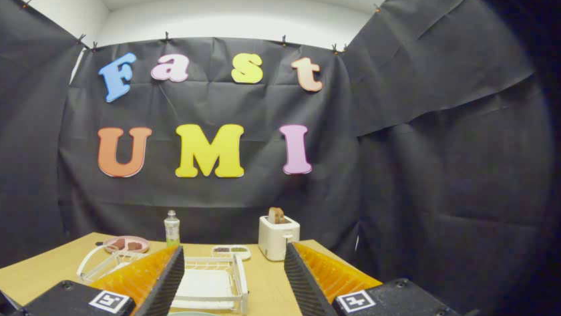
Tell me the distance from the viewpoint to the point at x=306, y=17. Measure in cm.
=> Somewhere near 140.5 centimetres.
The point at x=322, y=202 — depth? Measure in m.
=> Roughly 1.175 metres.
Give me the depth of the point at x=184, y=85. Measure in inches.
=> 41.1 inches.
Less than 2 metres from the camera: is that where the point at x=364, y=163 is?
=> Yes
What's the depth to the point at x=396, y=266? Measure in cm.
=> Somewhere near 77.6 centimetres.
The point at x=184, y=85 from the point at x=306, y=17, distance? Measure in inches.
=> Best guess: 48.1 inches.
